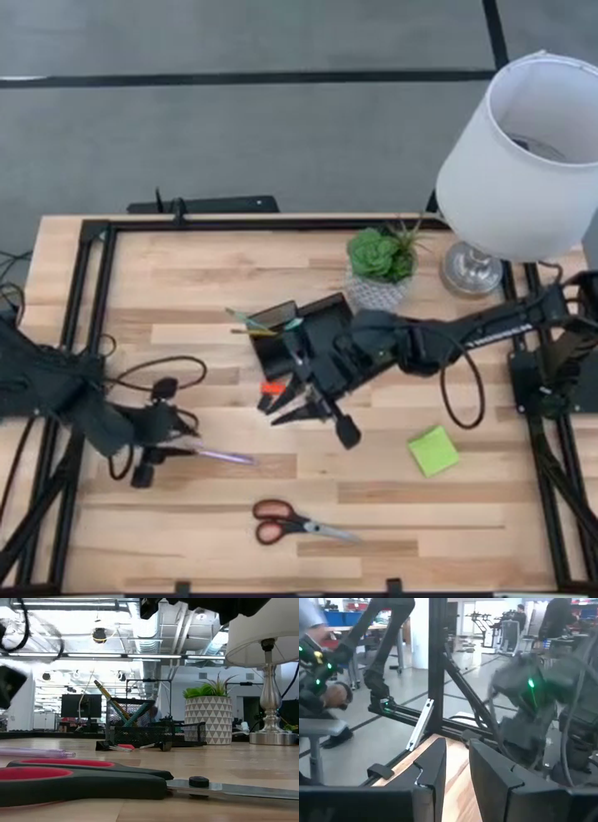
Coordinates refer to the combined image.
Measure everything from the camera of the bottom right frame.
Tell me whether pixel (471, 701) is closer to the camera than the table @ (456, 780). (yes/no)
No.
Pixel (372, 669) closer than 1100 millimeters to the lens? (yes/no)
Yes.
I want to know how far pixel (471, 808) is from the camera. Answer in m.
0.373 meters.
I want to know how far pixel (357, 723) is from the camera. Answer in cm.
222.9 centimeters.
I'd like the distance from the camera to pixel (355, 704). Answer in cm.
272.3 centimeters.
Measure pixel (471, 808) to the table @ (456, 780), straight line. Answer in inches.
2.9 inches.
